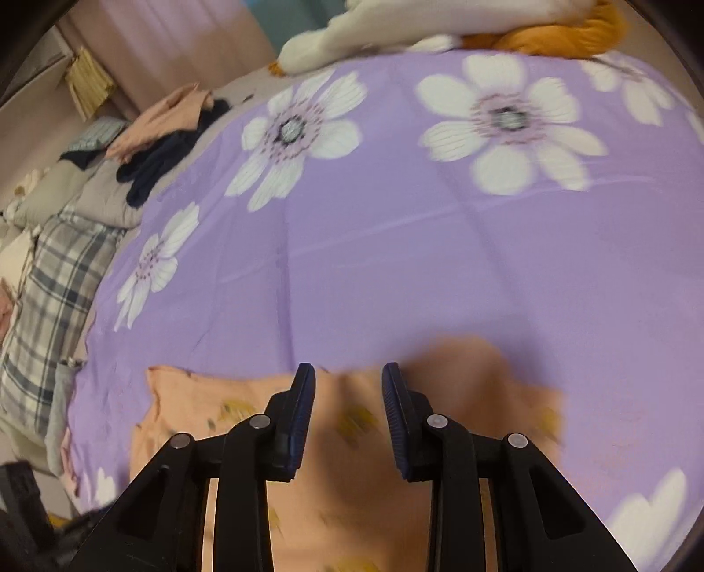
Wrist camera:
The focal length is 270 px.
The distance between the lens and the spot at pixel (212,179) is 40 cm.
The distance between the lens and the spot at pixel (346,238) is 23 cm.
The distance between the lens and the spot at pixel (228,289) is 26 cm.
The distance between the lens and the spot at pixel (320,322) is 20 cm.
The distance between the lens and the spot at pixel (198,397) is 20 cm.
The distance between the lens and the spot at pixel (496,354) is 14 cm.
